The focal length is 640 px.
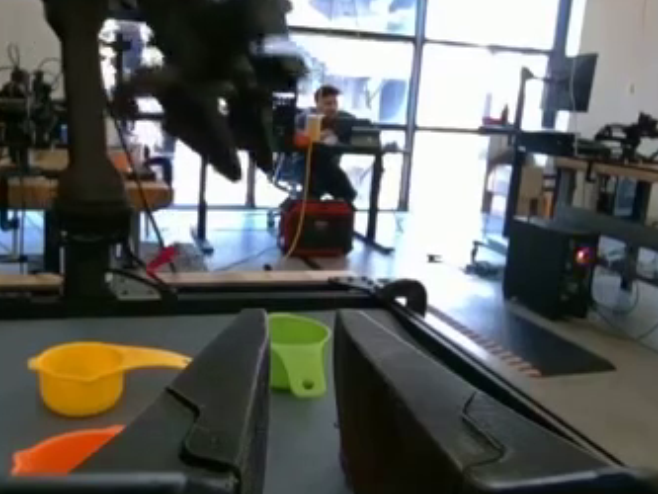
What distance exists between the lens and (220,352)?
85 mm

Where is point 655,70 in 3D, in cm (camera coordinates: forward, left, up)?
(467.7, -222.9, 122.1)

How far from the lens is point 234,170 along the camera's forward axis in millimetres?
501

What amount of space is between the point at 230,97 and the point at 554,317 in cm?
327.0

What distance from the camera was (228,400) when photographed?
0.072m

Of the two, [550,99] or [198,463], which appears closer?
[198,463]

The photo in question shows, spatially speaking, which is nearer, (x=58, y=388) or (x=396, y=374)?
(x=396, y=374)

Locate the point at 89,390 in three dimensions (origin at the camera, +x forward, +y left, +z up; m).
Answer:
(0.478, 0.184, -0.110)

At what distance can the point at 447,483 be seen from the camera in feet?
0.205

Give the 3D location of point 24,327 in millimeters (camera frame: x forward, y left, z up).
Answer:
(625, 309, -82)

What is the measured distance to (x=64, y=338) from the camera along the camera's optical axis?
619mm

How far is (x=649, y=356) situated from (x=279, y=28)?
116.35 inches

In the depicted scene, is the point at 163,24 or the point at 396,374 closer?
the point at 396,374

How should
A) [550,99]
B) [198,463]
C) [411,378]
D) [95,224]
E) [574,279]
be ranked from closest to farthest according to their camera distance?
[198,463]
[411,378]
[95,224]
[574,279]
[550,99]

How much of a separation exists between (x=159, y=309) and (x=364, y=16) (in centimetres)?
427.1

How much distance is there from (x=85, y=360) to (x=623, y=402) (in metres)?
2.440

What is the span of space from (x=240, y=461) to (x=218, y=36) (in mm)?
461

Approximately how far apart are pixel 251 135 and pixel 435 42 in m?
4.520

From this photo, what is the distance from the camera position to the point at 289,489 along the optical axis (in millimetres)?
419

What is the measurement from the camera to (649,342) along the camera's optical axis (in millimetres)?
3172

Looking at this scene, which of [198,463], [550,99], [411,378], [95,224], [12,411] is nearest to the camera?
[198,463]

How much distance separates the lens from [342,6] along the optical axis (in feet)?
15.006

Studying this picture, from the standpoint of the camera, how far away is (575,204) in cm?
382.8
